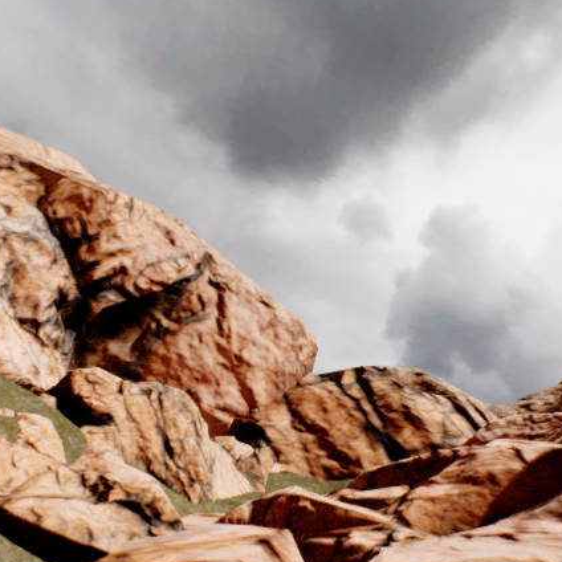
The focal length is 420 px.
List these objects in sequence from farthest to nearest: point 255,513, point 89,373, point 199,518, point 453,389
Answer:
point 453,389
point 89,373
point 199,518
point 255,513

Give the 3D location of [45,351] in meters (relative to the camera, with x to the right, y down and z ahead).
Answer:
(-14.72, 4.50, 25.42)

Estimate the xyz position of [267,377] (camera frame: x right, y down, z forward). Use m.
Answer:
(-1.33, 8.69, 36.99)

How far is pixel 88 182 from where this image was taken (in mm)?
32787

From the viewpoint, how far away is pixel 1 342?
21.9 m

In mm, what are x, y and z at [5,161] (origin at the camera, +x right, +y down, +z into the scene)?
(-20884, -8905, 32175)

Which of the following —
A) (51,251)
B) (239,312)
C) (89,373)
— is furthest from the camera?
(239,312)

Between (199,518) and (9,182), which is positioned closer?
(199,518)

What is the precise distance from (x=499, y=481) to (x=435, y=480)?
197cm

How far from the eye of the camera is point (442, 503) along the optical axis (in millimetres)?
12620

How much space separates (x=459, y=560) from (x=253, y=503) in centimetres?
909

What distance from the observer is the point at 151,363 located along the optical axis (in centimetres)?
3212

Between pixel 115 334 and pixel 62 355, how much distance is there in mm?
5156

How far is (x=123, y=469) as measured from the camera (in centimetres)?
1439

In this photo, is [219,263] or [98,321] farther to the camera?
[219,263]

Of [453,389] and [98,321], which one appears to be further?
[453,389]

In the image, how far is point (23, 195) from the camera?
2990 centimetres

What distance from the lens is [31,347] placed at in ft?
79.9

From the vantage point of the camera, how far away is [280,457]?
3051 cm

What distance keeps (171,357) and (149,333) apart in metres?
2.59

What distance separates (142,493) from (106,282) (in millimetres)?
19620

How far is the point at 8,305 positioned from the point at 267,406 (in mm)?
20801

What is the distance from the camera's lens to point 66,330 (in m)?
28.2
